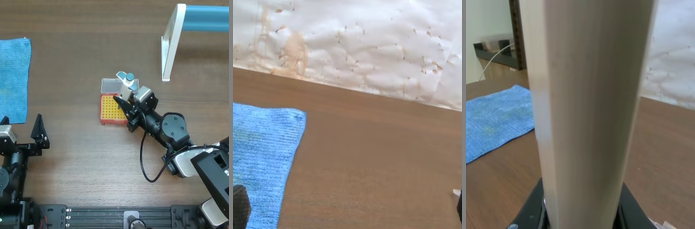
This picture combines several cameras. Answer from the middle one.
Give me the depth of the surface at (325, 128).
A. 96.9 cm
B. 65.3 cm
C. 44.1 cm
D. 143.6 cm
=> C
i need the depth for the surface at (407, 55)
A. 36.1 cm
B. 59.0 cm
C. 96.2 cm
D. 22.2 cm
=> B
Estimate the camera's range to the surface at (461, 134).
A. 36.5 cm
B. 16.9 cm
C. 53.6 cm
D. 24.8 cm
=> C
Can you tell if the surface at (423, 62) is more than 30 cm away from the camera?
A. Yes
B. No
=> A
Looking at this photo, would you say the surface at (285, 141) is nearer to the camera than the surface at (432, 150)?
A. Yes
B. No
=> A
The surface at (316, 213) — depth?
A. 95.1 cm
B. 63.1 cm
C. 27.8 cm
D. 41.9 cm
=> C
